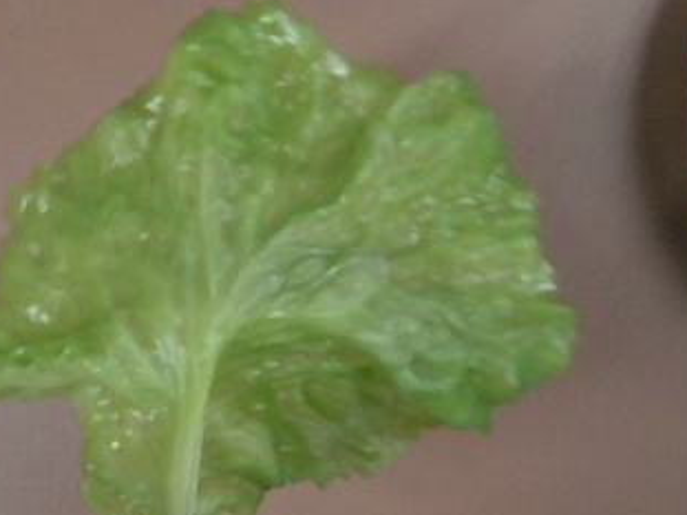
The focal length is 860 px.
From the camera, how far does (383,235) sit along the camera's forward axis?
166 millimetres

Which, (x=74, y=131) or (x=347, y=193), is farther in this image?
(x=74, y=131)

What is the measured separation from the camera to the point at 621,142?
32.8 centimetres

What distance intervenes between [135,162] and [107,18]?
174mm

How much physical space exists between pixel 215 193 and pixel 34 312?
1.69 inches

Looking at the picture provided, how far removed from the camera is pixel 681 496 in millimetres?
327

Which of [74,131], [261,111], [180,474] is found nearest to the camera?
[180,474]

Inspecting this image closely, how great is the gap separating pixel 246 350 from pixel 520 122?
7.74 inches

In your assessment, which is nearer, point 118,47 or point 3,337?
point 3,337

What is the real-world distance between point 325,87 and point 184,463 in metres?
0.078

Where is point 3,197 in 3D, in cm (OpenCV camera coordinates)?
(-13.2, -2.3, 31.9)

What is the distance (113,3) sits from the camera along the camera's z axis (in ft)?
1.057

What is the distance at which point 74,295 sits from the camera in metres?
0.164

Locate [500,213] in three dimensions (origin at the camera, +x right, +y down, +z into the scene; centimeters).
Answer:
(2.9, -0.8, 17.0)

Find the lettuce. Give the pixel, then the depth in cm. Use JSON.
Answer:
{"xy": [266, 284], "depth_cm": 16.2}

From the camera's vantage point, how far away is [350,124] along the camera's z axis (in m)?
0.171

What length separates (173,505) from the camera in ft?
0.483

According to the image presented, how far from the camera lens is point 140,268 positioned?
16.5cm
